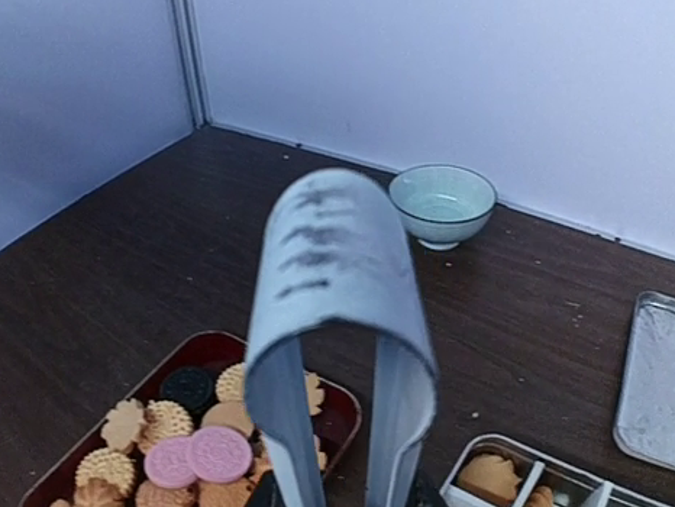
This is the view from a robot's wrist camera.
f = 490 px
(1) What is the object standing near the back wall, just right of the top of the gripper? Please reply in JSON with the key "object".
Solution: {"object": "bowl"}
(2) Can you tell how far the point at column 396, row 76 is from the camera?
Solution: 59.4 cm
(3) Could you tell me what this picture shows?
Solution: A gripper reaches over a dark wooden table that holds a red tray of assorted cookies, a pale bowl, a compartment box with more cookies and a metal tray, with pale walls behind.
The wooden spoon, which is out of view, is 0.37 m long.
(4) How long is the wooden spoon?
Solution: The wooden spoon is 0.37 m long.
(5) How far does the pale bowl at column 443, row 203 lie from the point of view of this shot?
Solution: 53.0 cm
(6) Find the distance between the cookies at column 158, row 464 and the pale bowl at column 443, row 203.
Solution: 38.6 cm
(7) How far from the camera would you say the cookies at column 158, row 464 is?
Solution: 29.9 cm
